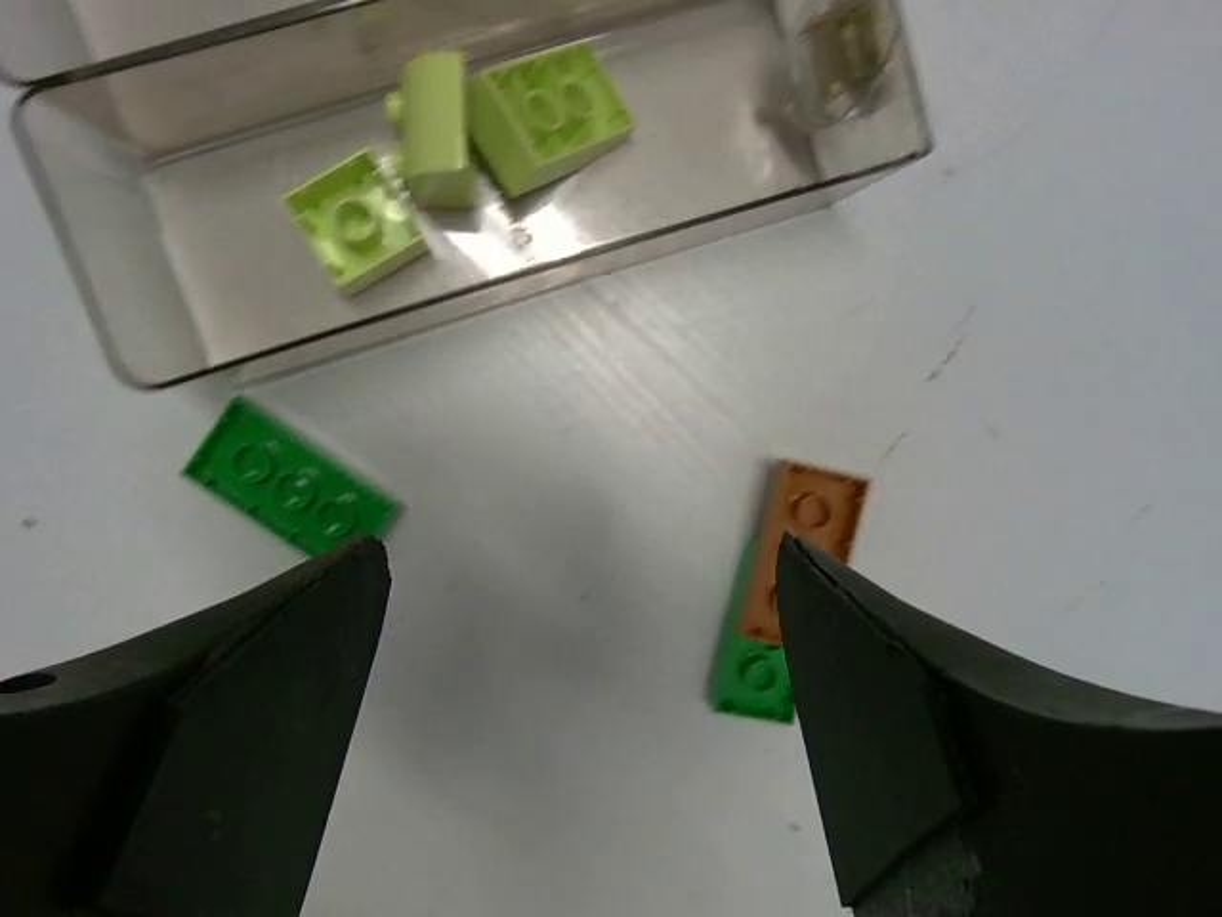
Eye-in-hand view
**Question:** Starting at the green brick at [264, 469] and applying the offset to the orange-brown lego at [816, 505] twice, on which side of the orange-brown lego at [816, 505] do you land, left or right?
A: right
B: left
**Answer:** A

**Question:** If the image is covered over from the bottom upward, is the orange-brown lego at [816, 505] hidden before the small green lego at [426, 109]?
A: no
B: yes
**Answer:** B

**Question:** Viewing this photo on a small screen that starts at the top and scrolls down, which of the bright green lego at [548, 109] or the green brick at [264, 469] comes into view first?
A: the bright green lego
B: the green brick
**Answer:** A

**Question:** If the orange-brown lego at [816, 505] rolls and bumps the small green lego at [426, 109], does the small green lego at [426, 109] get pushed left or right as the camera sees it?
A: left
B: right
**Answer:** A

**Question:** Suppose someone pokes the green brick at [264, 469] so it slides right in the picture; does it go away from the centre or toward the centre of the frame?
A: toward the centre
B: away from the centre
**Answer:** A

